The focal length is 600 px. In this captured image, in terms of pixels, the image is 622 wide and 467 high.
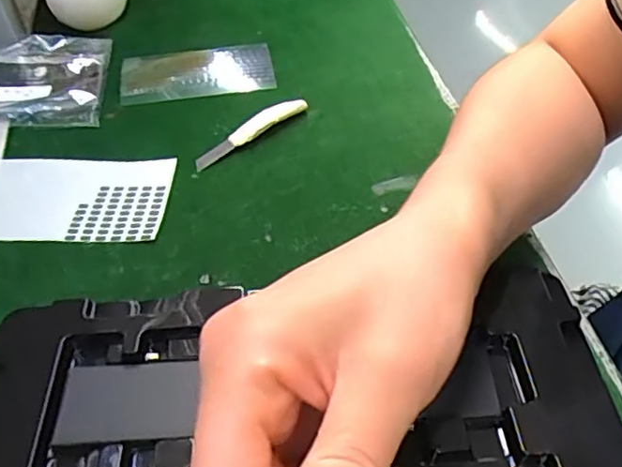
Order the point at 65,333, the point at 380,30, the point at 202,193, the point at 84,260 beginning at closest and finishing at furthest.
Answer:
the point at 65,333 → the point at 84,260 → the point at 202,193 → the point at 380,30

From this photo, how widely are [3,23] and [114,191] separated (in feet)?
0.585

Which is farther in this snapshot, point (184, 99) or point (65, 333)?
point (184, 99)

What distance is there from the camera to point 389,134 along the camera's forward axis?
390 millimetres

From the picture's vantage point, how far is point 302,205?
1.150 ft

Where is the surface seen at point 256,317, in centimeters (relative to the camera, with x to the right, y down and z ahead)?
(-1.4, 2.2, 16.0)

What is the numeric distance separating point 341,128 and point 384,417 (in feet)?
0.885

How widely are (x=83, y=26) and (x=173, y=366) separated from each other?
0.316 meters

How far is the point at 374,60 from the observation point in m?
0.447

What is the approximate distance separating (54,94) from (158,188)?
11.9 cm

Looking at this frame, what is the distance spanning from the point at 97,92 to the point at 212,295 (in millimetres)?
202

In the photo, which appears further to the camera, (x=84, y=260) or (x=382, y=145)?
(x=382, y=145)

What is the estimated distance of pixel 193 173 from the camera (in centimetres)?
37.0

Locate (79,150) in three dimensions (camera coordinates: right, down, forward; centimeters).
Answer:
(-14.5, -5.2, 38.4)

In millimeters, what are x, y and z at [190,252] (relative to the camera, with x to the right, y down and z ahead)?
(-64, 10, 327)

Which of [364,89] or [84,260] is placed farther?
[364,89]

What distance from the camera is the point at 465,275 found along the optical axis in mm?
183

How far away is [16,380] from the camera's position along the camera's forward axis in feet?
0.900

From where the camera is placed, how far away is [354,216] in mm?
344

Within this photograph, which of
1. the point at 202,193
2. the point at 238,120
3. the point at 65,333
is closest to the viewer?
the point at 65,333

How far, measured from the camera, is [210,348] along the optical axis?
15.8 centimetres

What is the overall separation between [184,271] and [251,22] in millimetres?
254

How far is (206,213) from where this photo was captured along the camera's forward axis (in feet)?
1.148
